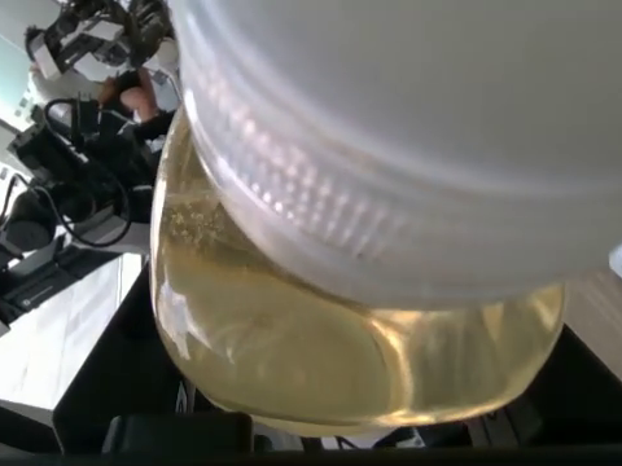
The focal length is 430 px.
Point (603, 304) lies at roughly 37 centimeters from the camera.
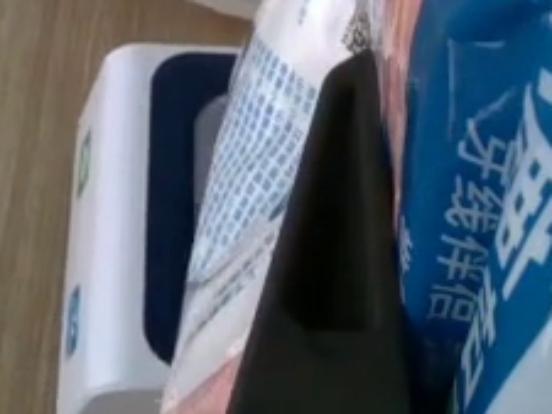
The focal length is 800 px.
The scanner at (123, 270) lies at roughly 19 centimeters from the camera.
